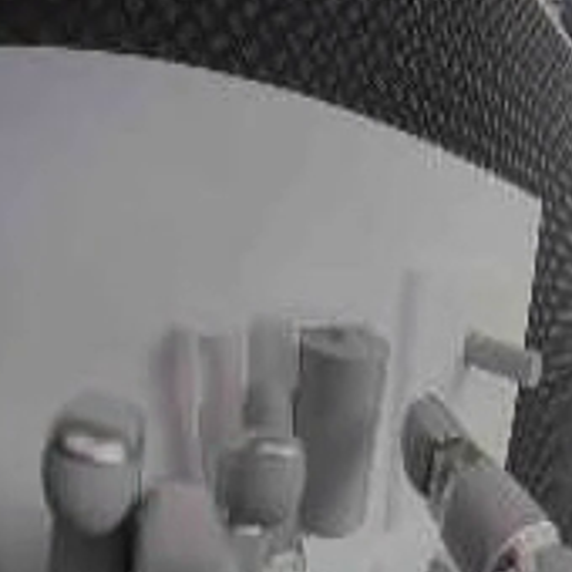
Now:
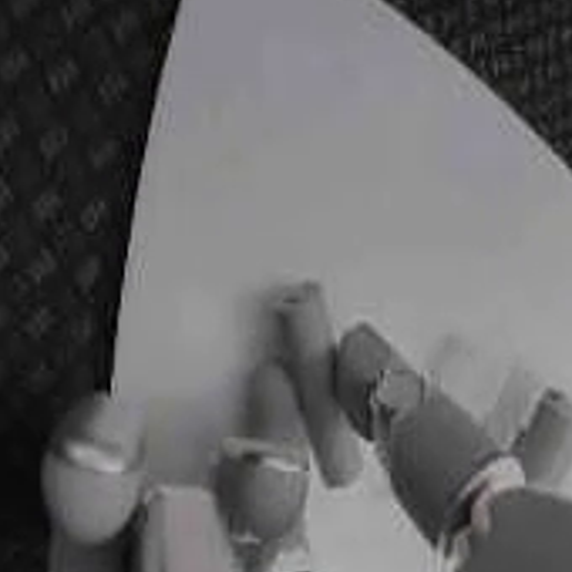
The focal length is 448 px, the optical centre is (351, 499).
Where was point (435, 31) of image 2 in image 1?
[77, 40]
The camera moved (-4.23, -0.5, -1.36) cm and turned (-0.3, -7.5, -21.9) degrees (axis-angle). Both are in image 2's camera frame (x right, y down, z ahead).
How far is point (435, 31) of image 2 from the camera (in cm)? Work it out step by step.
In image 1: (77, 40)
Lens distortion: too large to triangulate
Estimated depth ≈ 10.1 cm
